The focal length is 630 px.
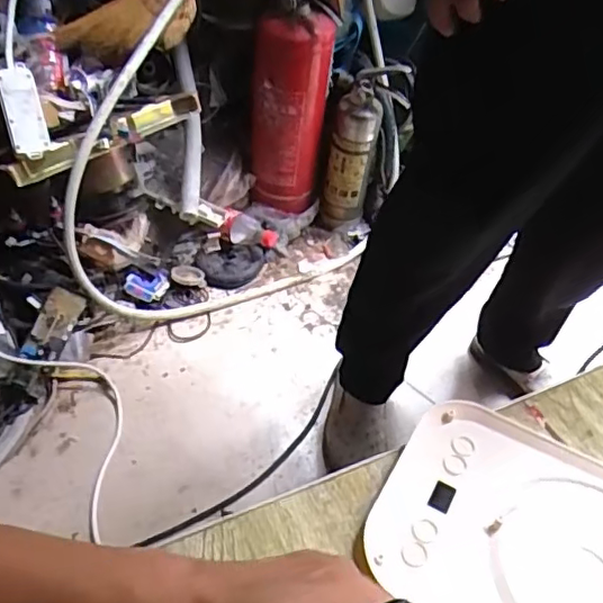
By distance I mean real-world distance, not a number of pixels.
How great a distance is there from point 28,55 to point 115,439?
650 mm

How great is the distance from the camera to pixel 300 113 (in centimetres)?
121.2

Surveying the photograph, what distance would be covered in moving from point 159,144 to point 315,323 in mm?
446

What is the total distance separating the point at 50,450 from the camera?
3.145 ft

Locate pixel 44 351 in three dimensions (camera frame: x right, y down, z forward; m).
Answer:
(-0.408, 0.079, 0.998)

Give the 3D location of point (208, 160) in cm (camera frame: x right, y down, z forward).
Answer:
(-18.2, -27.6, 123.1)

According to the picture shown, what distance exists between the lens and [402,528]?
0.43 metres

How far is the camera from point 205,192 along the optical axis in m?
1.25

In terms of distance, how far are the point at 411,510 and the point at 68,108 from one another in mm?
878

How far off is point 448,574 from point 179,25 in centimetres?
92.6

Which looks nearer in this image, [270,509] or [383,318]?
[270,509]

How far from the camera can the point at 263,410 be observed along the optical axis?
104.0 centimetres

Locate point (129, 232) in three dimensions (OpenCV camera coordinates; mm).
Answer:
(-316, -127, 1157)

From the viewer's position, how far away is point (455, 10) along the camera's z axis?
0.54m

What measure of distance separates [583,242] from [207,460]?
636 millimetres

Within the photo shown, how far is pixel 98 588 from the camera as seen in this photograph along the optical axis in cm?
29.7

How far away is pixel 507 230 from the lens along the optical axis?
30.41 inches

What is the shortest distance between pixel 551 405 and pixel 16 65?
88.9cm

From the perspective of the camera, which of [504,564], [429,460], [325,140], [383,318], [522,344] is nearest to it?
[504,564]

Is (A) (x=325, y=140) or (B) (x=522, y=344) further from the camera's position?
(A) (x=325, y=140)

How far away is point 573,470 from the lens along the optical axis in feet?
1.56

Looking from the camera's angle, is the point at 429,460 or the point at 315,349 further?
the point at 315,349

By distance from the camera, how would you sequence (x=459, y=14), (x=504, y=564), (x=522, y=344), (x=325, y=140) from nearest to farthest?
(x=504, y=564) < (x=459, y=14) < (x=522, y=344) < (x=325, y=140)
